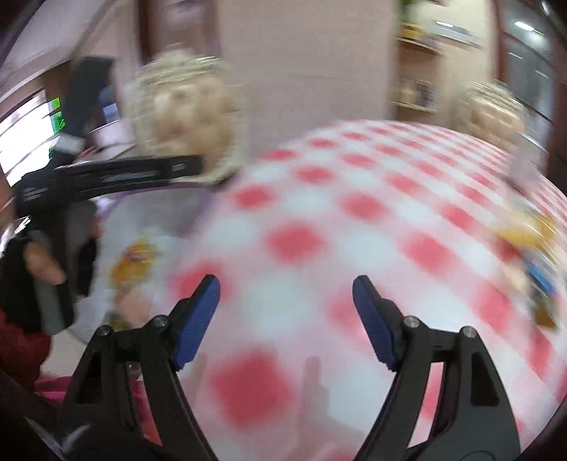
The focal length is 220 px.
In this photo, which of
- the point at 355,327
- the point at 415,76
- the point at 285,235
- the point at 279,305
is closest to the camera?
the point at 355,327

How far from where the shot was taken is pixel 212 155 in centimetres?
75.4

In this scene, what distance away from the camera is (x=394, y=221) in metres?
0.246

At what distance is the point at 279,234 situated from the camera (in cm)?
23.8

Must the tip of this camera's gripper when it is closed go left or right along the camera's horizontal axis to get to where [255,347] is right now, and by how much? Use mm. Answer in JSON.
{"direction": "left", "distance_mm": 24}

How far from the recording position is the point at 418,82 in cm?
81.1

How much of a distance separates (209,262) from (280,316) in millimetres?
95

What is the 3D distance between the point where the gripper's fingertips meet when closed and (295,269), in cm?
7.3

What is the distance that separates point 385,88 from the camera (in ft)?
2.623

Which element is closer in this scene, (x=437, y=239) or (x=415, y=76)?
(x=437, y=239)

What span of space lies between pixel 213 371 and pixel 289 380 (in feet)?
0.185

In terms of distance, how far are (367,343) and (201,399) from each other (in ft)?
0.431

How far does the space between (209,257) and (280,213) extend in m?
0.102

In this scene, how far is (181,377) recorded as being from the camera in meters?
0.121

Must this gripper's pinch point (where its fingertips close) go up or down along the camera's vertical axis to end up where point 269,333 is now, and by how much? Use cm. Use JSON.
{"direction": "down", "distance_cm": 5.1}

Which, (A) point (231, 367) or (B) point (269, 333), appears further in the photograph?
(B) point (269, 333)

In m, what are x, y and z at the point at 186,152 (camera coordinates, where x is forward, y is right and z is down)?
(0.638, -0.325, -0.227)

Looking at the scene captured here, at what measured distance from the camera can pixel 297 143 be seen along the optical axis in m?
0.454

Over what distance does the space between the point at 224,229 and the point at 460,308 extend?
0.272m

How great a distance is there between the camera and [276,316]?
165 millimetres

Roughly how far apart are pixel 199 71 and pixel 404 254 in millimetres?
859

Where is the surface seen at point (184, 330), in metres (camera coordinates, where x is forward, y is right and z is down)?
(0.070, -0.039, 0.042)

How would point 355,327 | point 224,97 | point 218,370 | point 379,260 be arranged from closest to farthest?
point 218,370 → point 355,327 → point 379,260 → point 224,97

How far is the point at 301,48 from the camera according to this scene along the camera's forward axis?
825 millimetres

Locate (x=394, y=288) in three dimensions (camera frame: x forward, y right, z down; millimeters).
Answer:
(175, 99, 61)

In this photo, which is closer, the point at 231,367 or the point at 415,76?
the point at 231,367

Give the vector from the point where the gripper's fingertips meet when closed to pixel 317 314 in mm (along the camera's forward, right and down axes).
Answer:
(36, 25, 38)
